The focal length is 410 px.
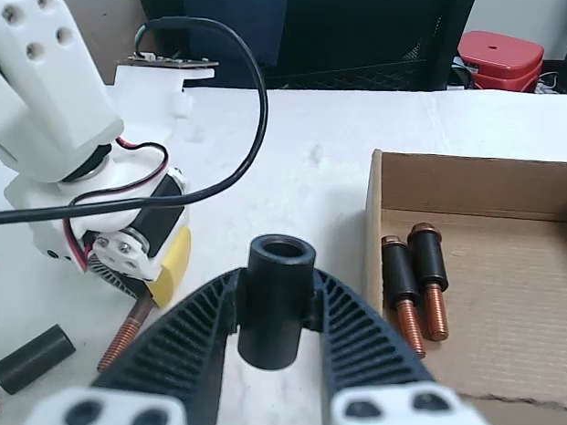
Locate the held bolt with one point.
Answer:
(127,330)

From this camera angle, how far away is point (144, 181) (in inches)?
7.41

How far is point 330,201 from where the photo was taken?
326 mm

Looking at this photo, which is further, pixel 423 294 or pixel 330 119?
pixel 330 119

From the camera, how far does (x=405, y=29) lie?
67.9 centimetres

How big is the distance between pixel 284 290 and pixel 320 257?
0.159 m

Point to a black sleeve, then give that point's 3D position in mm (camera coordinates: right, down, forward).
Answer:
(279, 313), at (-1, 31, 127)

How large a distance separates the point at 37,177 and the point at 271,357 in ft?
0.387

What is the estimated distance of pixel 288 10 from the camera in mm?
607

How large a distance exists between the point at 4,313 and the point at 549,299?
0.337 m

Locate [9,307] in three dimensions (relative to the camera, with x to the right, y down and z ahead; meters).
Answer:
(-0.171, 0.060, 0.260)

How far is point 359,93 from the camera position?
472mm

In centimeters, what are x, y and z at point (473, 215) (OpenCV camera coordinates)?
(14.4, 0.2, 31.1)

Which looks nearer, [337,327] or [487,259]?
[337,327]

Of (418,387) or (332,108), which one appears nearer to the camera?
(418,387)

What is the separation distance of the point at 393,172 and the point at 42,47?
222 mm

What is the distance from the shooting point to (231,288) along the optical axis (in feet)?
0.395

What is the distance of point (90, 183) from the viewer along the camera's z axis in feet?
0.593

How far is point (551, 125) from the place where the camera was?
41.5cm

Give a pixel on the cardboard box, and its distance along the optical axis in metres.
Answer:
(464, 181), 0.287 metres
